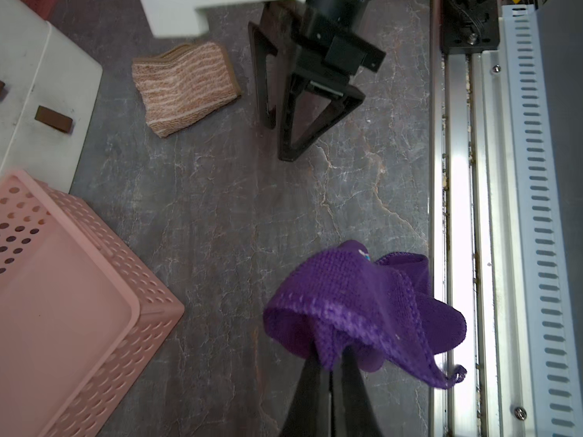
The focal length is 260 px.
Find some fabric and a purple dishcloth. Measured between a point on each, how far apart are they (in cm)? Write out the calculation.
Fabric: pixel (186, 83), depth: about 38.2 cm
Purple dishcloth: pixel (347, 300), depth: about 8.1 cm
Offset in the image plane: about 28.8 cm
Depth offset = 38.2 - 8.1 = 30.1 cm
Total distance = sqrt(offset in the image plane^2 + depth offset^2) = sqrt(28.8^2 + 30.1^2) = 41.7 cm
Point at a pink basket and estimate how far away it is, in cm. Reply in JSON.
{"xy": [70, 314], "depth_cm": 33.1}
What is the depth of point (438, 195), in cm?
30.4
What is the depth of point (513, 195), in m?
0.29
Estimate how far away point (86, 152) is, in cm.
40.0
